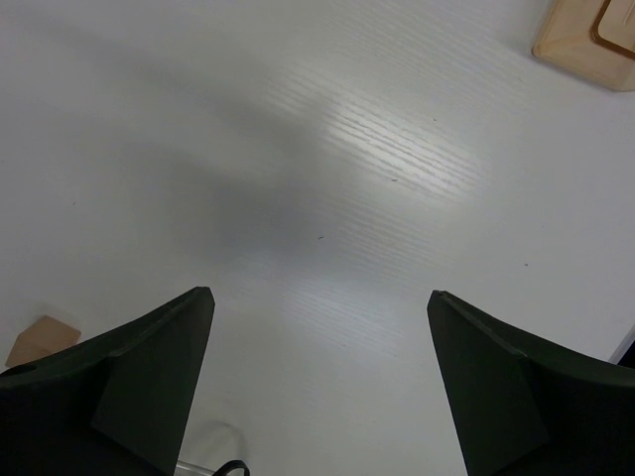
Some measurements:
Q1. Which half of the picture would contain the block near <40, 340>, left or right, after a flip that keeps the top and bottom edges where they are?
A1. right

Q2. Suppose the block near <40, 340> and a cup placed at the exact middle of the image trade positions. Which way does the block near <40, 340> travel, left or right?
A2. right

